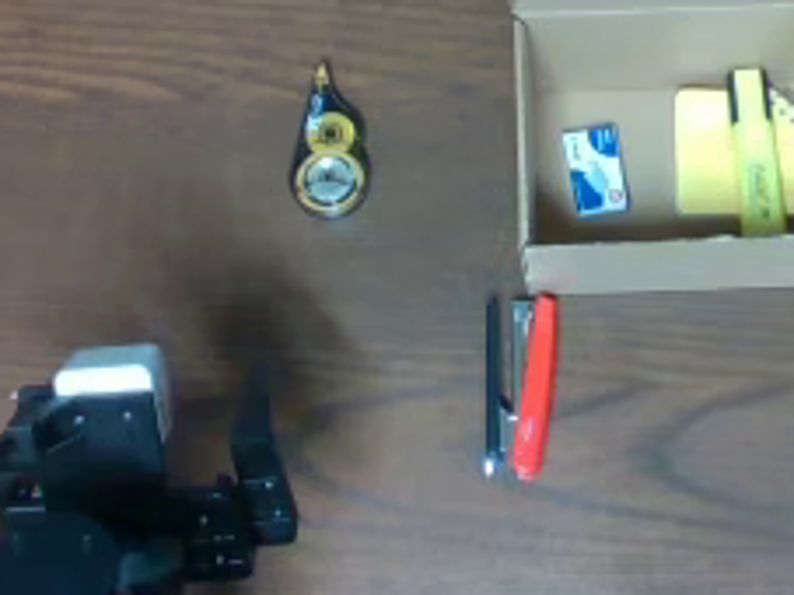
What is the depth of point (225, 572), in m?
0.745
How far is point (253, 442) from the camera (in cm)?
72.4
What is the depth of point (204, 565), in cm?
74.0
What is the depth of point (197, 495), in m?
0.705
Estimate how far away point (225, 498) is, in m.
0.706
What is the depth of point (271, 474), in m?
0.737
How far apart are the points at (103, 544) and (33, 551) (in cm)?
2.6
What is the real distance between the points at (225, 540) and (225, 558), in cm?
1.4
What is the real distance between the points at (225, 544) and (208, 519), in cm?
2.0
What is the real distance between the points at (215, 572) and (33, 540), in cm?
14.6
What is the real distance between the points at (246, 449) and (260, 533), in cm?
5.6
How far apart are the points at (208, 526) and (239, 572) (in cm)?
3.7
